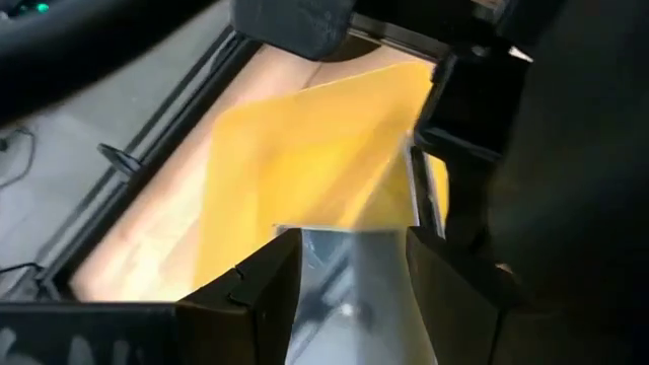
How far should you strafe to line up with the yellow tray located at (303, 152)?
Left: 1.3 in

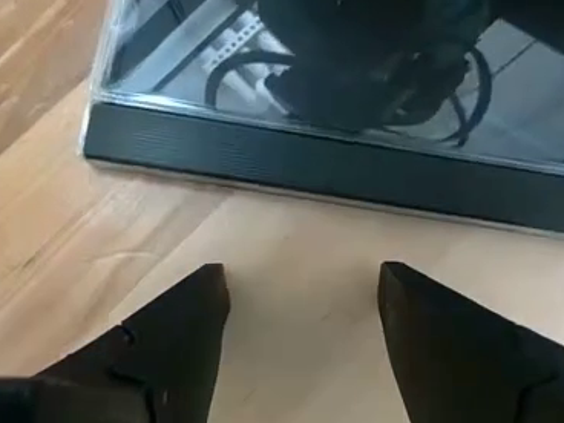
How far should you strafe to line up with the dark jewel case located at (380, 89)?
Right: 0.7 in

